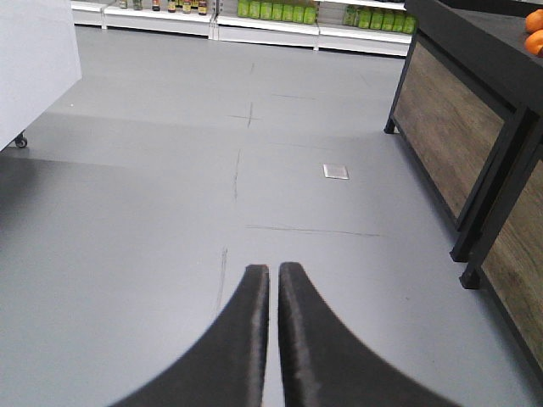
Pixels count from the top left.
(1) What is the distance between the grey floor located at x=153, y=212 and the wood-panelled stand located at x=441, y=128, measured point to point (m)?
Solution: About 1.22m
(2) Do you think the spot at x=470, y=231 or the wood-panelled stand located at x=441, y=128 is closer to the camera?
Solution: The spot at x=470, y=231
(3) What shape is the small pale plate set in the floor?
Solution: Roughly square
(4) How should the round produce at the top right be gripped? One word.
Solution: Gently
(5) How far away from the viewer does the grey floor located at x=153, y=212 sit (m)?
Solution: About 1.63m
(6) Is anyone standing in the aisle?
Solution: No, there's nobody in the aisle.
